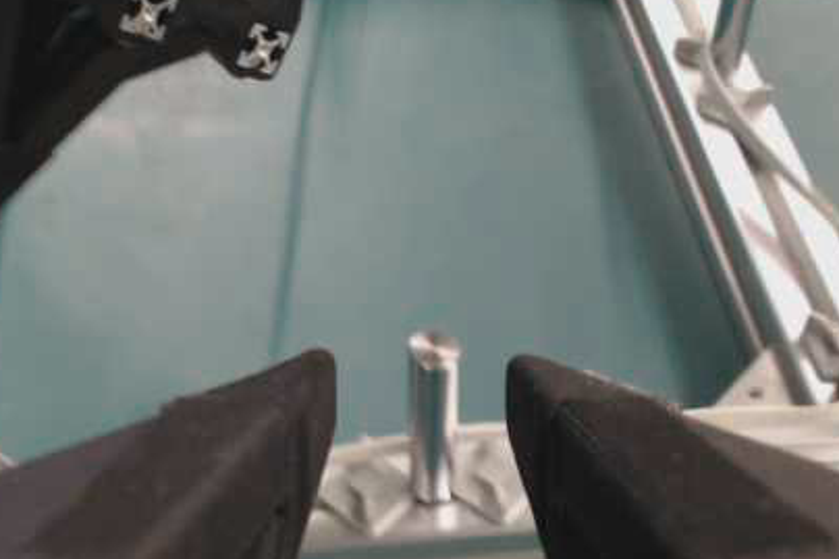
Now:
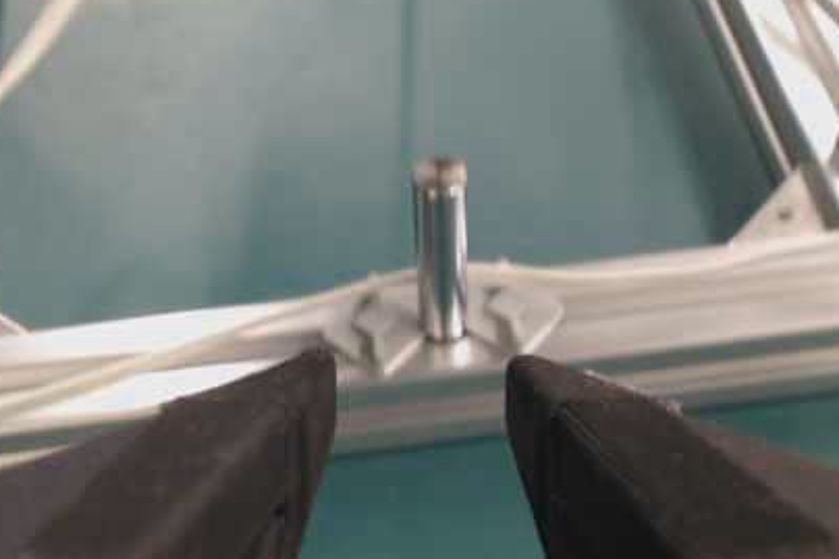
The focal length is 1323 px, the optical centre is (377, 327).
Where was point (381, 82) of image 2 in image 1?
[376, 240]
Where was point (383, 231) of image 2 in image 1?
[374, 387]
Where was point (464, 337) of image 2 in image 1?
[451, 502]
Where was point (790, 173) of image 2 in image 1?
[761, 353]
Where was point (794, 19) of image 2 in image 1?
[767, 202]
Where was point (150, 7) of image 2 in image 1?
[159, 155]
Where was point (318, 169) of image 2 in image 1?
[314, 322]
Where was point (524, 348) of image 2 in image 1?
[508, 513]
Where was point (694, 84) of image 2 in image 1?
[673, 257]
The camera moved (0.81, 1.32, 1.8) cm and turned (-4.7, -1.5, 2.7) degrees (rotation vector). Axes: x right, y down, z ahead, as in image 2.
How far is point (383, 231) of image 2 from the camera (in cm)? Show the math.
In image 1: (374, 387)
Lens distortion: small
With the camera's turn undone = (374, 387) rotated by (4.7, 1.5, -2.7) degrees = (409, 278)
Parallax in y = 278 − 231 = 47 px
Pixels from centre = 278 − 327 = -49 px
Depth = (focal length × move down − pixels from centre × move ahead) ÷ parallax = (1323 × 1.32 − (-49) × 1.8) ÷ 47 = (1746.36 − (-88.2)) ÷ 47 = 1834.56 ÷ 47 = 39.0 cm
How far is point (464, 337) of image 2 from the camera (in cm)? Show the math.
In image 1: (451, 502)
Lens distortion: small
With the camera's turn undone = (451, 502) rotated by (4.7, 1.5, -2.7) degrees = (491, 388)
Parallax in y = 388 − 337 = 51 px
Pixels from centre = 388 − 327 = 61 px
Depth = (focal length × move down − pixels from centre × move ahead) ÷ parallax = (1323 × 1.32 − 61 × 1.8) ÷ 51 = (1746.36 − 109.8) ÷ 51 = 1636.56 ÷ 51 = 32.1 cm
